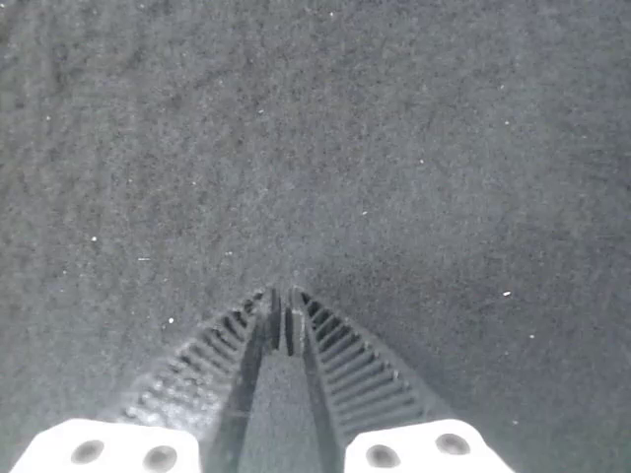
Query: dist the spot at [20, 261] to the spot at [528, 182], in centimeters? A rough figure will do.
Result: Approximately 17 centimeters
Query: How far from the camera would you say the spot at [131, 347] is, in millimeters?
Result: Approximately 144 millimeters
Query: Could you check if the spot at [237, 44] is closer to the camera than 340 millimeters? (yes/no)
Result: Yes
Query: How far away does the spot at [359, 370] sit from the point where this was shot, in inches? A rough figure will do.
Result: Approximately 4 inches
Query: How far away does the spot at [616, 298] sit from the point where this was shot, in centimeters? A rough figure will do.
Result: Approximately 13 centimeters
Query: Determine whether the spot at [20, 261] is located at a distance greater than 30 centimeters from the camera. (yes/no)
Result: No
